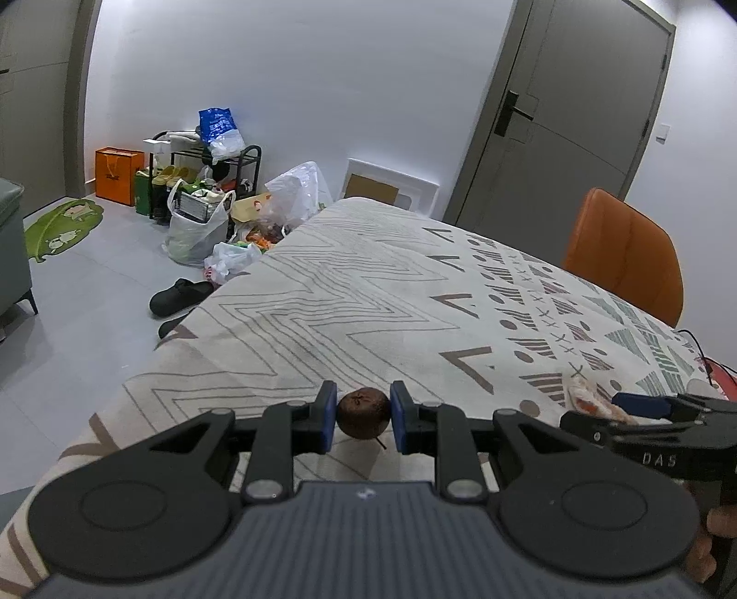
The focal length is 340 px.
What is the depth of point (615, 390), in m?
0.250
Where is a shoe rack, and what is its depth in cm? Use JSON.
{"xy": [203, 174], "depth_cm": 154.7}
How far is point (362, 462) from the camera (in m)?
0.154
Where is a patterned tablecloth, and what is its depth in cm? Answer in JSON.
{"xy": [369, 294], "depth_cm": 27.1}
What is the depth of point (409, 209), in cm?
163.3
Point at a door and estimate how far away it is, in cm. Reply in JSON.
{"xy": [567, 114], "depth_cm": 123.7}
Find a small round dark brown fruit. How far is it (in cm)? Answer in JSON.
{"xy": [363, 413], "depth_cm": 12.5}
